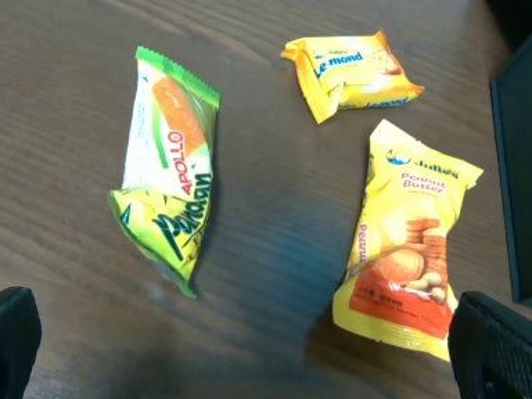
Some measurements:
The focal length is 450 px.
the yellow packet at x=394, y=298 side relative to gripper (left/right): right
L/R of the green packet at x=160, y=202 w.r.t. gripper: left
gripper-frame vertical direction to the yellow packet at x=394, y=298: down
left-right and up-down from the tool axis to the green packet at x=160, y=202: left by 1.4 inches / down by 1.3 inches
